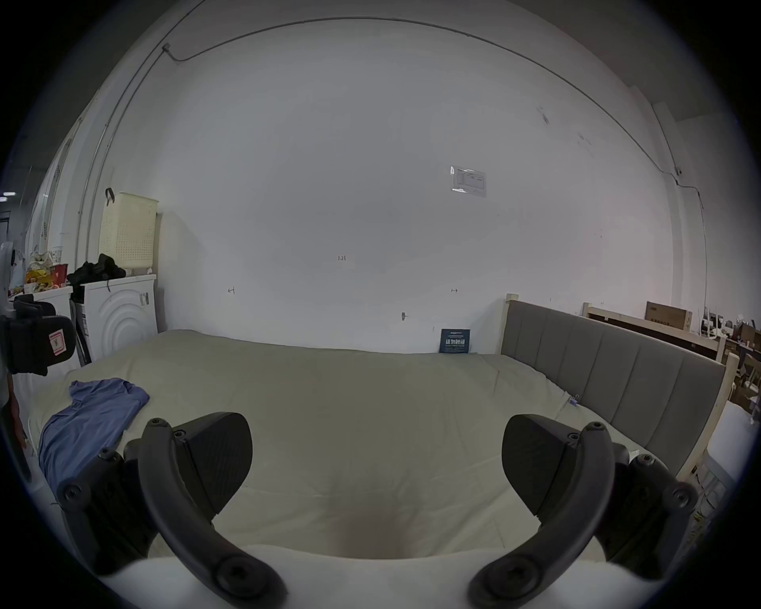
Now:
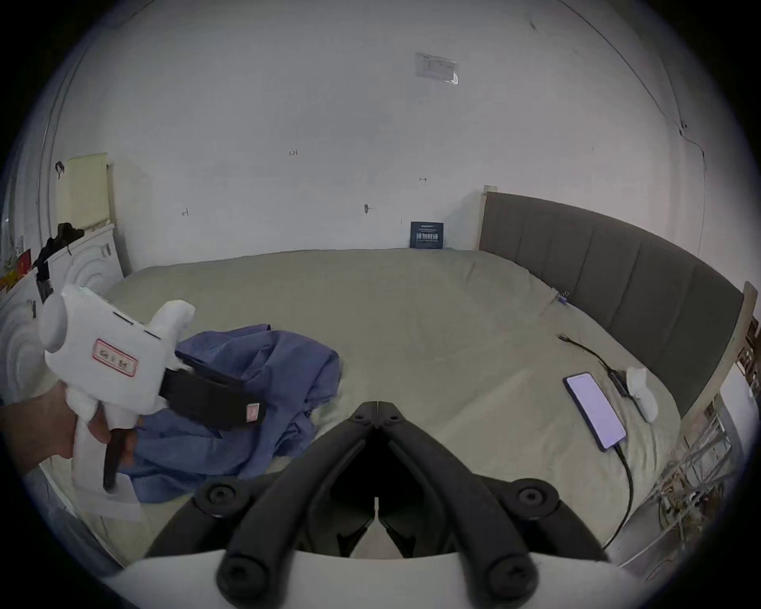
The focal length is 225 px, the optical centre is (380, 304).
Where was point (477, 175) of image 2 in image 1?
[500, 283]
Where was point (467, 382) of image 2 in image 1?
[499, 480]
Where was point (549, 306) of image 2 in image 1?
[562, 408]
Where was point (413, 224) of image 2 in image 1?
[443, 331]
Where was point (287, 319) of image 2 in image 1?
[349, 428]
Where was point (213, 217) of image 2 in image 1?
[258, 303]
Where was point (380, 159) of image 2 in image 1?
[417, 271]
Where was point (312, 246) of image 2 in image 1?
[350, 345]
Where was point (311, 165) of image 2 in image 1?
[356, 271]
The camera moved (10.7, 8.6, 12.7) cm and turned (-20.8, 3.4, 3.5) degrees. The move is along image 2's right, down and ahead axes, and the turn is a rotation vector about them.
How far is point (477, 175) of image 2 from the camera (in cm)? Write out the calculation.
Match in image 1: (500, 283)
Lens distortion: too large to triangulate
Depth ≈ 97.5 cm
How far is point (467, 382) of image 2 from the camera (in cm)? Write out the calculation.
Match in image 1: (499, 480)
Lens distortion: too large to triangulate
Depth ≈ 32.9 cm
